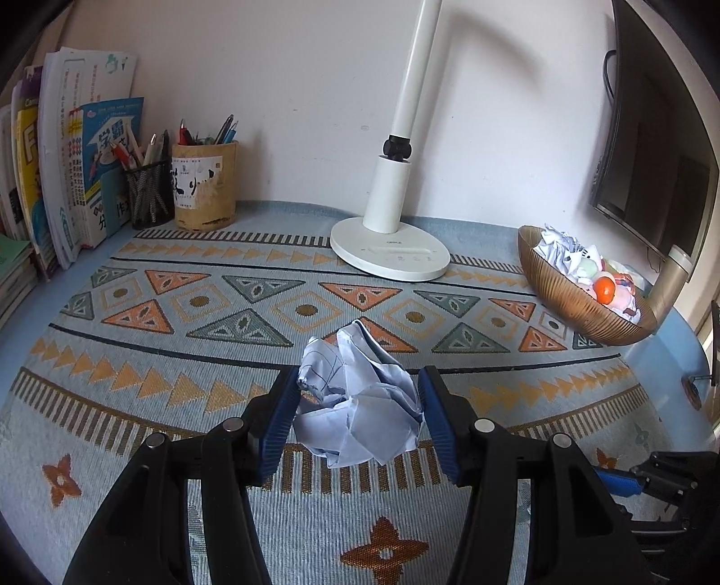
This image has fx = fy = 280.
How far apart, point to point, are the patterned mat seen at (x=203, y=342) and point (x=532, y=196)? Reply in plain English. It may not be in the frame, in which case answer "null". Taking depth into account, the patterned mat seen at (x=203, y=342) and point (x=532, y=196) are 55.3 cm apart.
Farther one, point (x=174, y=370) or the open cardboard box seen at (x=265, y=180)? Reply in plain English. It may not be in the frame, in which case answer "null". null
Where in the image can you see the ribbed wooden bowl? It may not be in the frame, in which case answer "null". (x=563, y=293)
